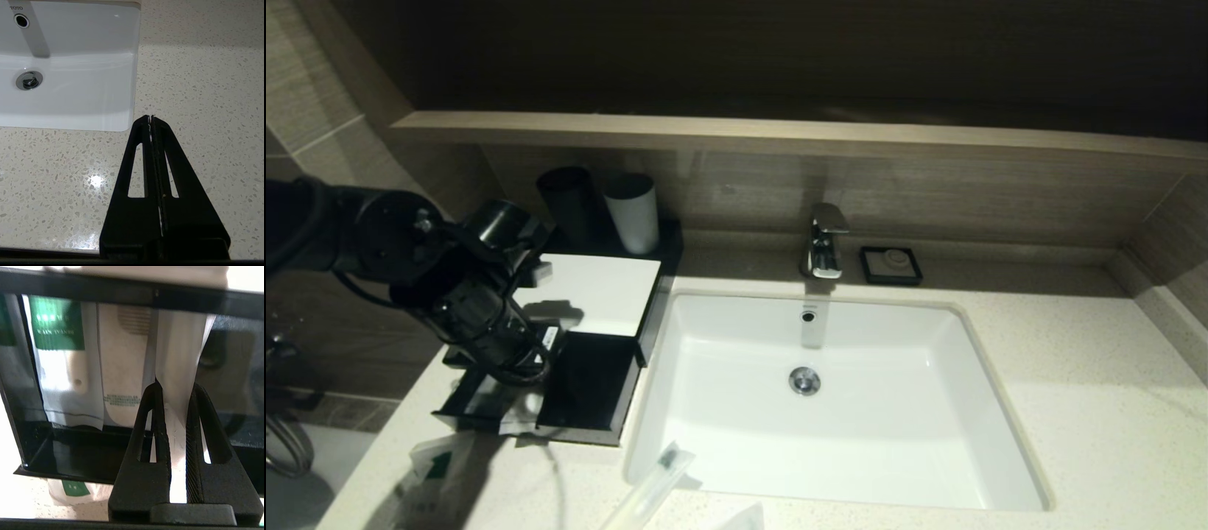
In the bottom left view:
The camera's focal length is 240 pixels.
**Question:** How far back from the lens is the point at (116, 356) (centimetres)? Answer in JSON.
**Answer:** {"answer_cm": 14.5}

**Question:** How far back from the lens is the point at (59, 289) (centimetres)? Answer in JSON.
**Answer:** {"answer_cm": 8.6}

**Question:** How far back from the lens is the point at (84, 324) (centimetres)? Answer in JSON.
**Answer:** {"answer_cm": 13.6}

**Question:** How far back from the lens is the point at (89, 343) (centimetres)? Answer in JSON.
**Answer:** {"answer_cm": 14.2}

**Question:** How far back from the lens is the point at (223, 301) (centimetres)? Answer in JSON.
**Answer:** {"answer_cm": 8.1}

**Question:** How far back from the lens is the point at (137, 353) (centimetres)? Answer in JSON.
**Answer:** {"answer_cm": 14.2}

